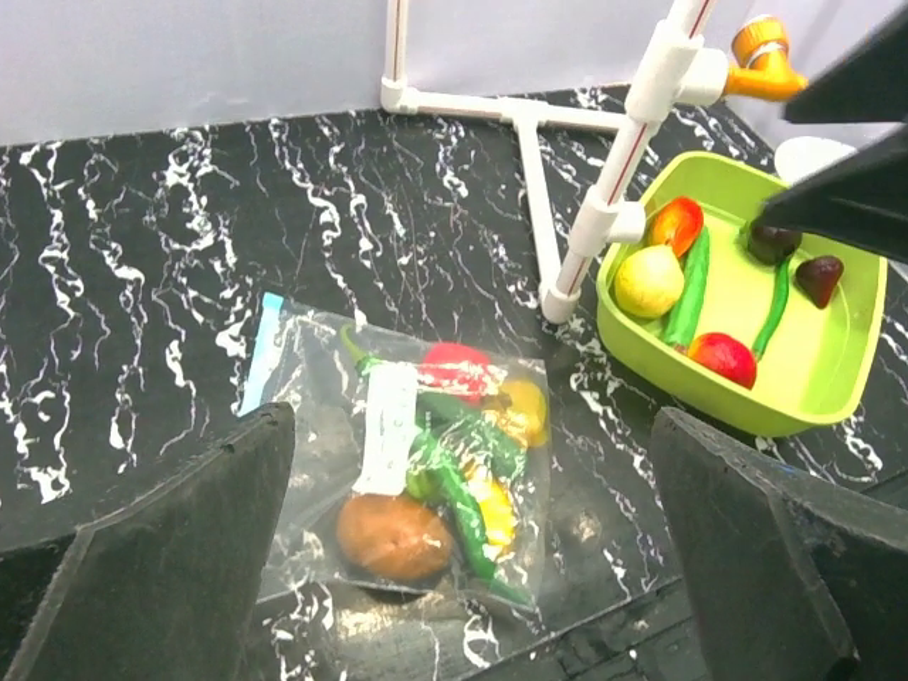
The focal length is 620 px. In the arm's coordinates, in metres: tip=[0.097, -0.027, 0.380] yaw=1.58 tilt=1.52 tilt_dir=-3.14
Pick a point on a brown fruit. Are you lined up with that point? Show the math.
Brown fruit: pixel (392, 535)
Going straight down, the gripper lands at: (386, 671)
Offset right in the picture ≈ -0.005 m
Offset up in the picture ≈ 0.082 m
Picture right, in the arm's axes = (cos(yaw), sin(yaw)) = (cos(1.58), sin(1.58)) = (-0.009, 1.000)
Picture up, in the arm's axes = (-sin(yaw), cos(yaw)) = (-1.000, -0.009)
Move = offset right · picture right + offset up · picture up = -0.005 · (-0.009, 1.000) + 0.082 · (-1.000, -0.009) = (-0.082, -0.006) m
Goal = tip + move = (0.097, -0.027) + (-0.082, -0.006) = (0.015, -0.033) m
Length of the move = √((-0.082)² + (-0.006)²) = 0.082 m
Lined up (within 0.02 m)? 0.082 ≥ 0.02, so no
